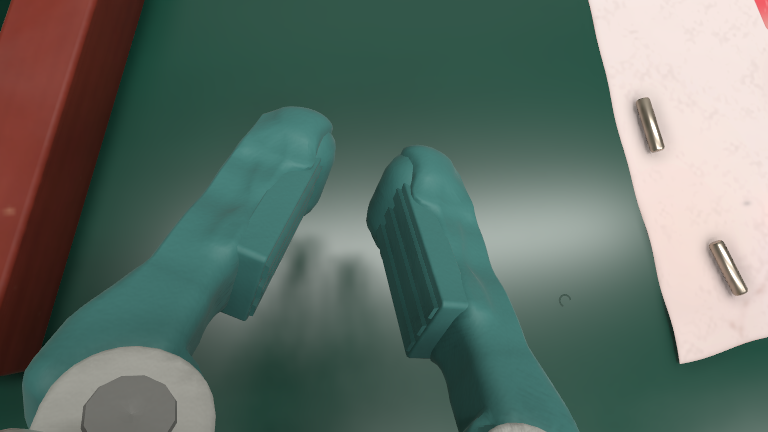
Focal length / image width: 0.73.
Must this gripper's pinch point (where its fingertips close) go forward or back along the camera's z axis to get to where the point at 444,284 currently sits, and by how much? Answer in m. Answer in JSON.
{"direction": "back", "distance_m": 0.028}

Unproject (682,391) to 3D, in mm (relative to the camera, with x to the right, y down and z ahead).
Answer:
(122, 72, 233)

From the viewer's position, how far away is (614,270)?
23.8cm

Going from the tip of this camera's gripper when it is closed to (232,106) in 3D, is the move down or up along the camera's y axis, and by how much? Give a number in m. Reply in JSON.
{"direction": "up", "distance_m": 0.034}

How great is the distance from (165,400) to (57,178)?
6.06 inches

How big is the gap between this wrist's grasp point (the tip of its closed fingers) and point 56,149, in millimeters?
116

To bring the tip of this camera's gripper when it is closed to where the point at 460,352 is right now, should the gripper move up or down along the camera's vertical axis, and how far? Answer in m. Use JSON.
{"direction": "down", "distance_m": 0.032}

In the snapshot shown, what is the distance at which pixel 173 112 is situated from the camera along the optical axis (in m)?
0.224

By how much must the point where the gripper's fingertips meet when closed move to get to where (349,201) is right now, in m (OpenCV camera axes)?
(-0.007, 0.004, 0.105)

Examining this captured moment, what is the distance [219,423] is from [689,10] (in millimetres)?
270

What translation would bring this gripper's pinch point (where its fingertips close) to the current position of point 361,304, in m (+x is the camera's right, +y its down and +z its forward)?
(-0.002, 0.044, 0.099)

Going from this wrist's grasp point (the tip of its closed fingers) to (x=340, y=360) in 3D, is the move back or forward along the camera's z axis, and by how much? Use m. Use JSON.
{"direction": "forward", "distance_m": 0.094}

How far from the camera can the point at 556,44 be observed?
25.2 centimetres

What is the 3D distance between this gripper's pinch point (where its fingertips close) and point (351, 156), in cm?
10.9

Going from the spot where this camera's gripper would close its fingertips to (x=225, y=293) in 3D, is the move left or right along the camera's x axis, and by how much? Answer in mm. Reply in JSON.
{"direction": "left", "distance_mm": 18}

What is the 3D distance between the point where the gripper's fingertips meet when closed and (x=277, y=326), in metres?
0.112

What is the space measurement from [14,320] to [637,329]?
229 mm

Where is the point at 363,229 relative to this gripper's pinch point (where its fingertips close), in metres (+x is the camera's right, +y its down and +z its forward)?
(-0.001, 0.015, 0.104)

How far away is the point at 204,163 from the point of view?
0.222m

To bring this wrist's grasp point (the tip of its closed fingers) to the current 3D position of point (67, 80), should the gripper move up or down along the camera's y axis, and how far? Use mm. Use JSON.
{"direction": "up", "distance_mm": 33}
